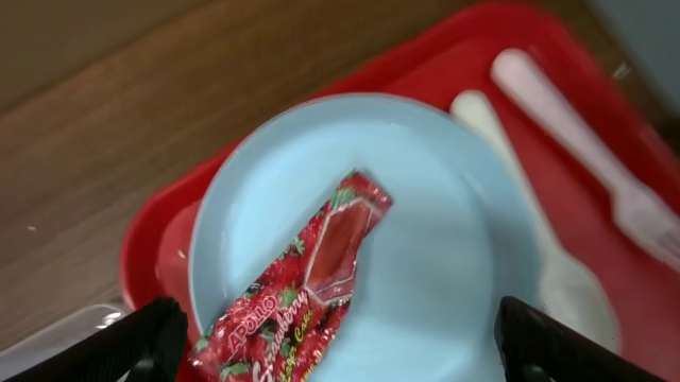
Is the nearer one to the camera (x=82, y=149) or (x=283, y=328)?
(x=283, y=328)

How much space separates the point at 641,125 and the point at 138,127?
0.30m

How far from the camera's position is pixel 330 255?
187 millimetres

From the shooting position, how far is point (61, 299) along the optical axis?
0.21m

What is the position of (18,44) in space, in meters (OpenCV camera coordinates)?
(-0.220, -0.102, 0.234)

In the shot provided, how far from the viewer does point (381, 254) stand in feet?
0.66

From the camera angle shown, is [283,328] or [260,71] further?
[260,71]

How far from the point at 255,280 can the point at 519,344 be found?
5.50 inches

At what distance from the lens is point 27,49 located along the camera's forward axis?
0.766 feet

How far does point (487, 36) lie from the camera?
0.21 meters

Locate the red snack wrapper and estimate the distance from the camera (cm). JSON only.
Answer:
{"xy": [309, 278], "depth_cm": 18.4}

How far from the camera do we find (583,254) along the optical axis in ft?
0.64

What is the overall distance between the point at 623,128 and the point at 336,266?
0.583ft

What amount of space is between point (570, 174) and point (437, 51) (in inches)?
4.24

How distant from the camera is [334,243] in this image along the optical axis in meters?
0.19

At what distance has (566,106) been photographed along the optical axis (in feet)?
0.67

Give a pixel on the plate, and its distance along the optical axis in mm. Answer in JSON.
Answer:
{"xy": [436, 244], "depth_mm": 201}

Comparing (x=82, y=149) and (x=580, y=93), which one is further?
(x=82, y=149)

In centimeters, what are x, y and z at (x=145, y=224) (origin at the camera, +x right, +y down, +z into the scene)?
(-11.4, 1.9, 20.0)
